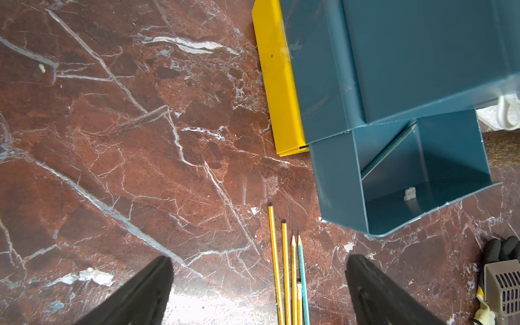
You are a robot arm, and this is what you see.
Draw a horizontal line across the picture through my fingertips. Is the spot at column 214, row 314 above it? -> No.
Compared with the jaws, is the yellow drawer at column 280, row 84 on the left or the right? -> Right.
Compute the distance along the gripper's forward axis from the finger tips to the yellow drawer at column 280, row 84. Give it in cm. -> Around 17 centimeters.
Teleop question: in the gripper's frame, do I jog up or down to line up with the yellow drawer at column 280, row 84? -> Up.
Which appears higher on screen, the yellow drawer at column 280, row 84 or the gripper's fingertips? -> The yellow drawer at column 280, row 84.
